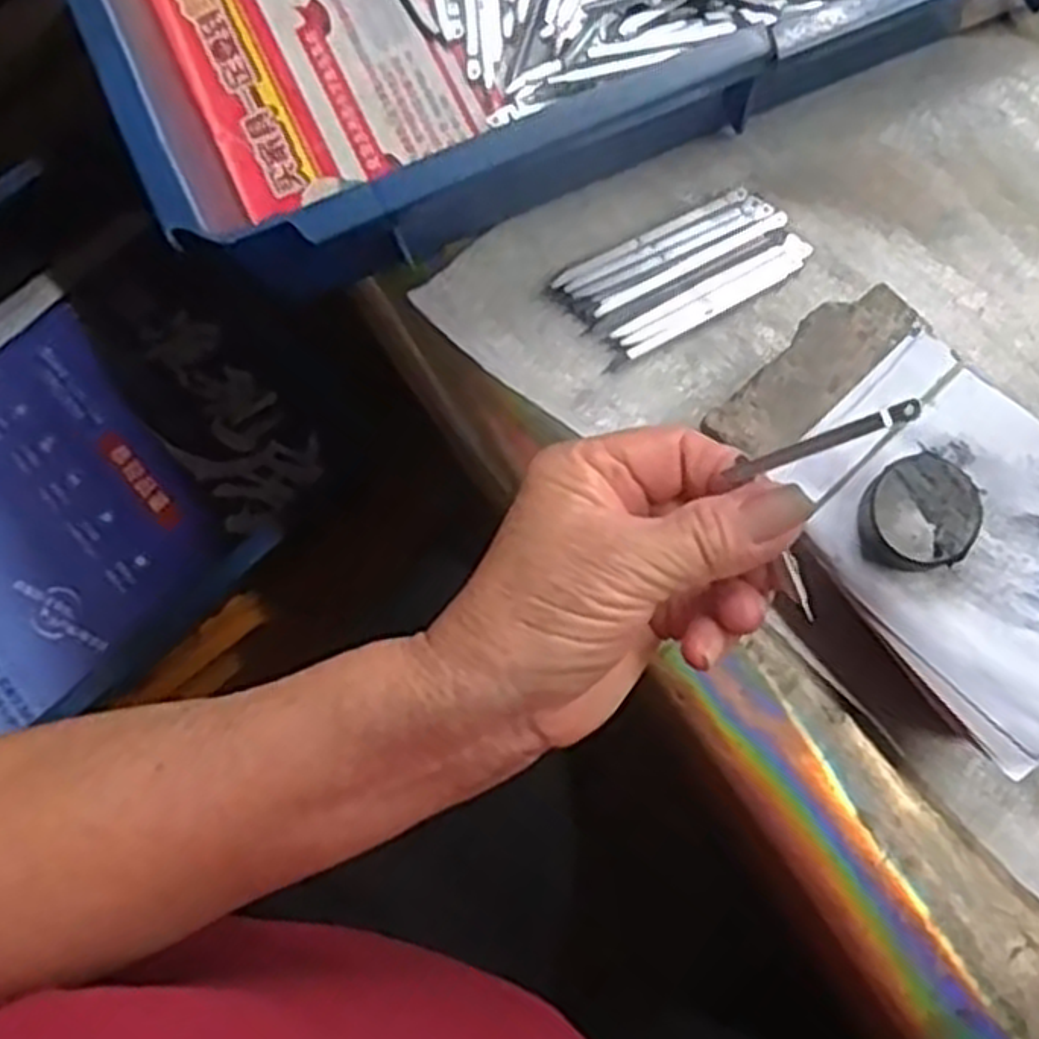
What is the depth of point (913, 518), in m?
0.357
